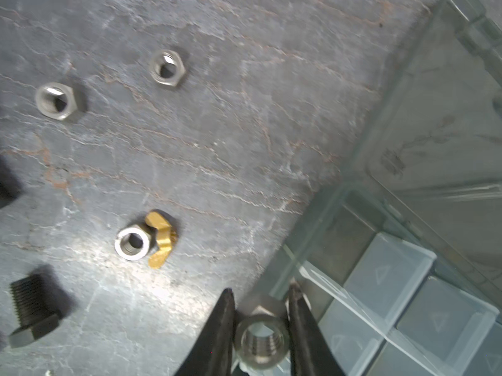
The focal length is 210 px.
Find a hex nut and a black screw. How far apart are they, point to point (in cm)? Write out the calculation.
Hex nut: pixel (59, 101), depth ~ 15.5 cm
Black screw: pixel (38, 319), depth ~ 14.9 cm
Difference in the image plane ~ 14.6 cm
Depth difference = 15.5 - 14.9 = 0.6 cm
Distance = sqrt(difference in the image plane**2 + depth difference**2) = sqrt(14.6**2 + 0.6**2) = 14.6 cm
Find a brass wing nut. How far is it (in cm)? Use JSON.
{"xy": [157, 221], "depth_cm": 16.8}
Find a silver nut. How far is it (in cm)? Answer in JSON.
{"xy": [168, 69], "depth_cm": 16.6}
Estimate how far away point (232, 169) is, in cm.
17.9
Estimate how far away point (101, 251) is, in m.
0.167
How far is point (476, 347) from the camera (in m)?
0.158
